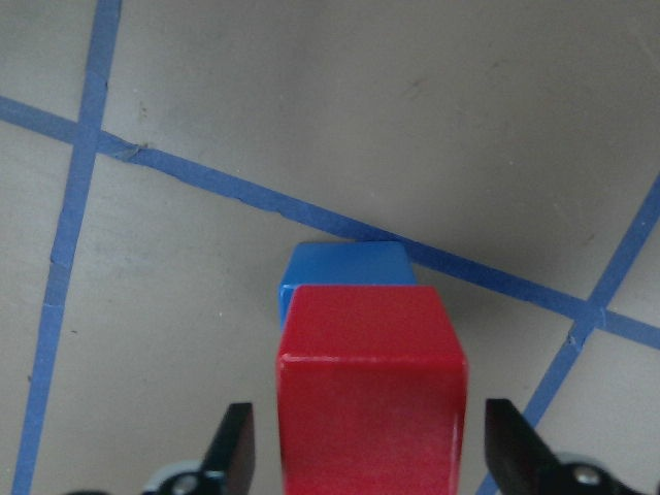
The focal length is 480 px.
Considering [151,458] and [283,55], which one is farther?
[151,458]

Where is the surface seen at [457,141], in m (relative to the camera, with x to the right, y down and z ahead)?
(0.052, -0.044, 0.198)

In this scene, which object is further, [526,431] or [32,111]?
[32,111]

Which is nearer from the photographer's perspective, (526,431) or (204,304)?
(526,431)

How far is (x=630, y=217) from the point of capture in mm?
204

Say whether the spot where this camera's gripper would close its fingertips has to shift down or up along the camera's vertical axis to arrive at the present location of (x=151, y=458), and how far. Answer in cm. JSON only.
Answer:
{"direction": "down", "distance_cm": 5.4}

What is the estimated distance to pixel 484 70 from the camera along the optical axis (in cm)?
18.9

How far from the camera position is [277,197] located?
20.7 cm

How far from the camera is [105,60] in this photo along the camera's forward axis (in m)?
0.193

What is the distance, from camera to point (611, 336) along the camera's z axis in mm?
222

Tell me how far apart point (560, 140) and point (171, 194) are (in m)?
0.165

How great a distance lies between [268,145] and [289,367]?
4.32 inches

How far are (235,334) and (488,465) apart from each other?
125mm

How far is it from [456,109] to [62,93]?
0.162m

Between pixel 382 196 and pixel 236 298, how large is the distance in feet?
0.269

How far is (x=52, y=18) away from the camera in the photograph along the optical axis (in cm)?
18.9

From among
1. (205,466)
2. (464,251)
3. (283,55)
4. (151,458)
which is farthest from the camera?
(151,458)

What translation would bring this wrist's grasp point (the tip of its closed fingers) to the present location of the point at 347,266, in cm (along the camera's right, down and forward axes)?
(-0.6, -5.0, 2.4)

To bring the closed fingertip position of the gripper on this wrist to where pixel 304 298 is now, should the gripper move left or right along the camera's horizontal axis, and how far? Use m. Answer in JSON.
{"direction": "left", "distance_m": 0.021}

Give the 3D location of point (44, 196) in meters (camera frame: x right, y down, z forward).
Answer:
(-0.127, -0.023, 0.212)

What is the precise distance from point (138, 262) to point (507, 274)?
6.57 inches

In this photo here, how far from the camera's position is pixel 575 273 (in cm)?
21.3

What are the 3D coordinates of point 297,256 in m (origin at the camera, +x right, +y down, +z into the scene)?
(-0.014, 0.004, 0.198)

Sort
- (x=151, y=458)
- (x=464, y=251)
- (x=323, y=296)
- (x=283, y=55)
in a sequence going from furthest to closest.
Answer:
(x=151, y=458)
(x=464, y=251)
(x=283, y=55)
(x=323, y=296)

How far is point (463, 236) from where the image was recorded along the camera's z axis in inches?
8.25

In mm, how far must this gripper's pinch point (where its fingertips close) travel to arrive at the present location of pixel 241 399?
100

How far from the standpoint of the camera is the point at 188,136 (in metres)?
0.201
